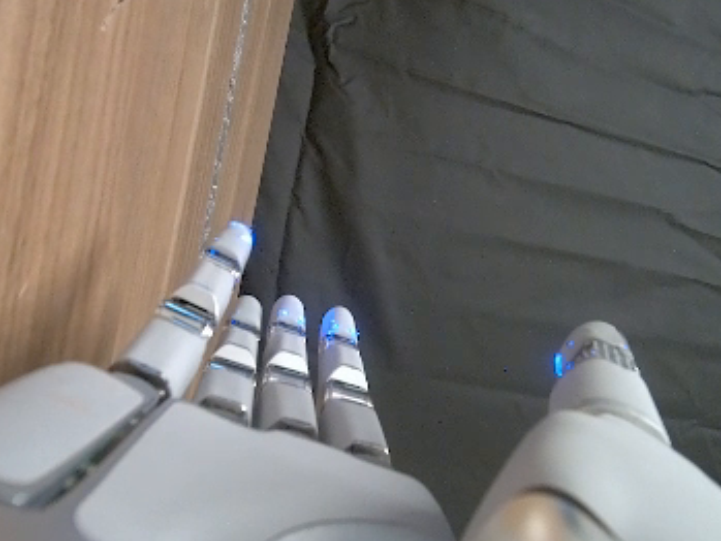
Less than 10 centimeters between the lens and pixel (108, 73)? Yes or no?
no
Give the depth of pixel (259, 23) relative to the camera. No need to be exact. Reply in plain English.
The camera sees pixel (259, 23) at a depth of 45 centimeters.
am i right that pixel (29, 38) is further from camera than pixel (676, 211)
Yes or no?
no
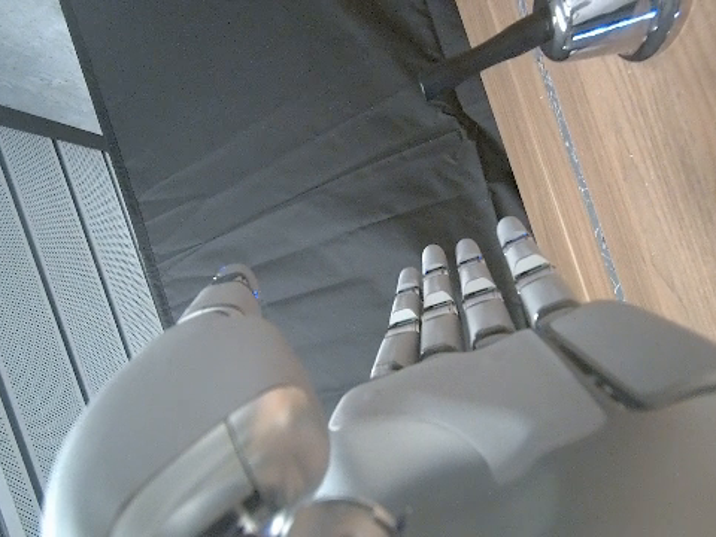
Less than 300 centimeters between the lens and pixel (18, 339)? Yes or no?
yes
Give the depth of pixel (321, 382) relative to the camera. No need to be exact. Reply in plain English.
The camera sees pixel (321, 382) at a depth of 70 centimeters.
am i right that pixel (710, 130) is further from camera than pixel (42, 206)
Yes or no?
no
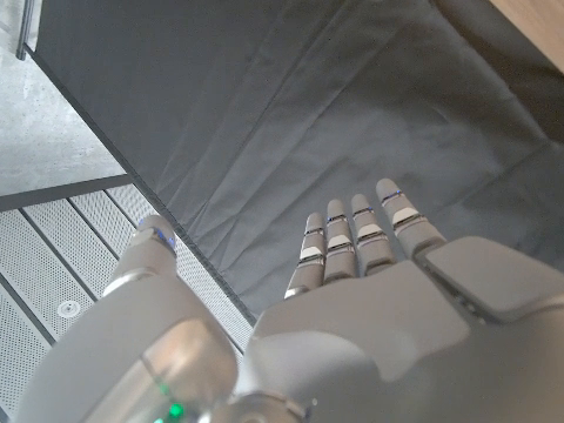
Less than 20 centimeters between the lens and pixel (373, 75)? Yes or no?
no
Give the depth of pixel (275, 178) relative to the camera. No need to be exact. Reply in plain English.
The camera sees pixel (275, 178) at a depth of 62 centimeters.
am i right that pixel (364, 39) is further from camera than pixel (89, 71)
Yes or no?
no
